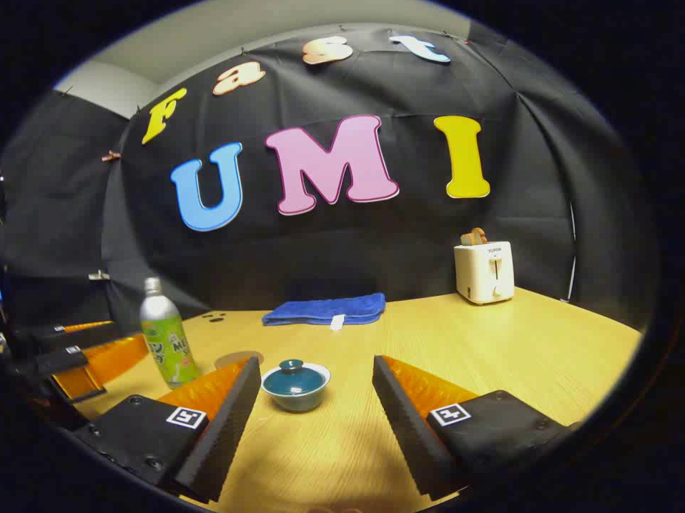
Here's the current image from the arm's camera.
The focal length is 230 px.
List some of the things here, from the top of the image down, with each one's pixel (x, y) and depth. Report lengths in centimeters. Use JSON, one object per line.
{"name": "pink letter M", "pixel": [355, 143], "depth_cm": 60.8}
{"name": "yellow letter I", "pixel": [467, 181], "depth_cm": 55.7}
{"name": "blue letter U", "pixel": [194, 214], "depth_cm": 76.7}
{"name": "white toaster", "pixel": [485, 271], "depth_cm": 45.7}
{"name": "blue towel", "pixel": [363, 309], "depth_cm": 62.7}
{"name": "green bottle", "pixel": [162, 328], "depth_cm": 24.6}
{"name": "teal lidded bowl", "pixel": [295, 385], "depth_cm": 20.8}

